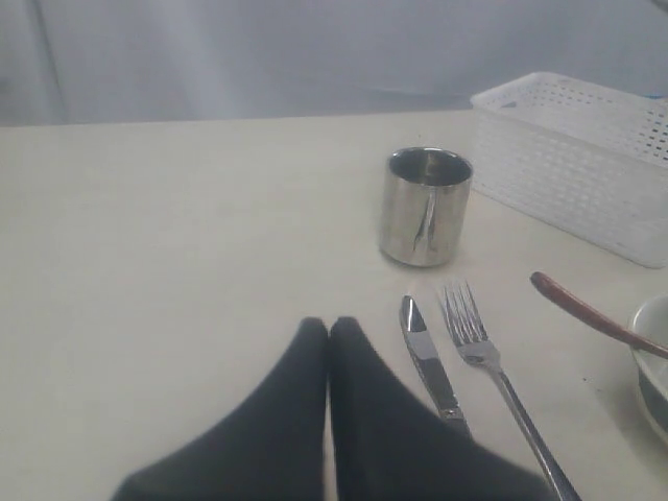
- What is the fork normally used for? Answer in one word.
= Eating
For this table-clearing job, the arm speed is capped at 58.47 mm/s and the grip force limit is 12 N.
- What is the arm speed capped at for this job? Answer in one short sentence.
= The arm speed is capped at 58.47 mm/s.
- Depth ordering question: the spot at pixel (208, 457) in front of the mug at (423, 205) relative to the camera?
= yes
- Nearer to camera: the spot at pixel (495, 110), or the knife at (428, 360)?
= knife at (428, 360)
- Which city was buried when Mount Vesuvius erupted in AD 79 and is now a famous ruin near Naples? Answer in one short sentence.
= The city was Pompeii.
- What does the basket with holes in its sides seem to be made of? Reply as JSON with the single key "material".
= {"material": "plastic"}
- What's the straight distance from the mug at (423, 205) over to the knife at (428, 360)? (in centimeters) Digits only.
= 11.8
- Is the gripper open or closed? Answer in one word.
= Closed
